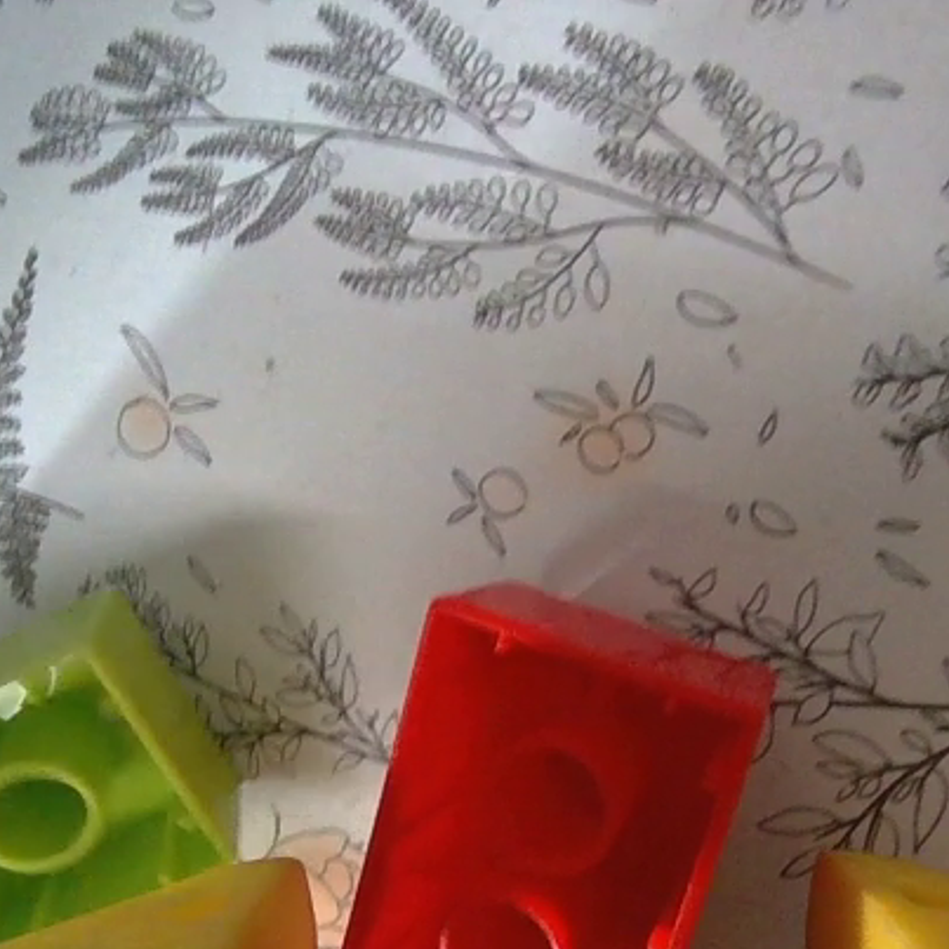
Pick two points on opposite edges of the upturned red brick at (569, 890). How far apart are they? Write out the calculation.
True size ≈ 3.3 cm
Endpoints: (371, 841), (695, 922)
Size in the image = √((695 − 371)² + (922 − 841)²) = 334 px
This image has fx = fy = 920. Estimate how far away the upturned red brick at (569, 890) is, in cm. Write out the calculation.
Distance = focal length × true size ÷ size in the image = 920 × 3.3 ÷ 334 = 9.1 cm
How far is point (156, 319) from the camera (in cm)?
12.1
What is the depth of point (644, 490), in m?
0.10
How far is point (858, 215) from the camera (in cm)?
9.4
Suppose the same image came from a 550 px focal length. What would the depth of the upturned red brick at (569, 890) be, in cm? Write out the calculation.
Distance = focal length × true size ÷ size in the image = 550 × 3.3 ÷ 334 = 5.4 cm
